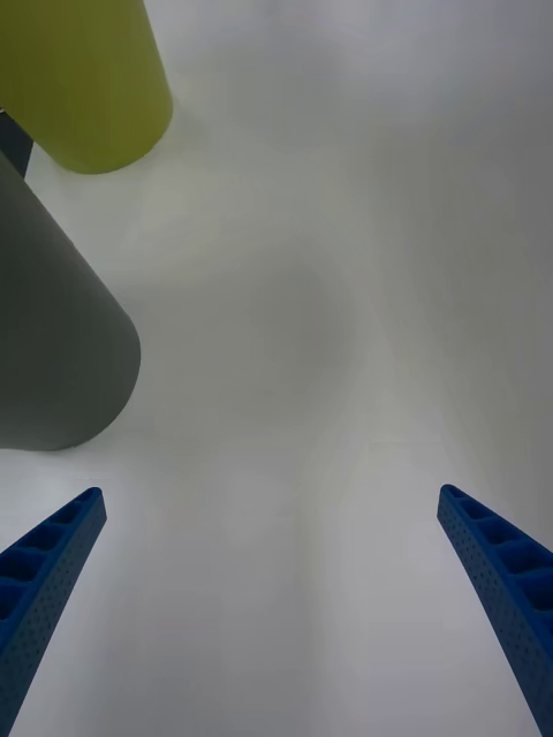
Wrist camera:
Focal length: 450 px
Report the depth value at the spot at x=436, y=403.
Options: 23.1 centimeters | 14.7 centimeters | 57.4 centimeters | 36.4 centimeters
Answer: 36.4 centimeters
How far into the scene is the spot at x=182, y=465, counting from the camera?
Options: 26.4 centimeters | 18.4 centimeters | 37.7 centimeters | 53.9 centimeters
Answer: 37.7 centimeters
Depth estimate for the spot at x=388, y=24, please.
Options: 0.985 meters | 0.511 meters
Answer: 0.511 meters
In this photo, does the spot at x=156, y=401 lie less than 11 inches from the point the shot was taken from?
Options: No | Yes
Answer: No
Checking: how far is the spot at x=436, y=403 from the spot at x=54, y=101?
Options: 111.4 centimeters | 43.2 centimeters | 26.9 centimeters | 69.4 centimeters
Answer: 43.2 centimeters
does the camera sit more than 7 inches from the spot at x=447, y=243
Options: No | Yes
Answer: Yes
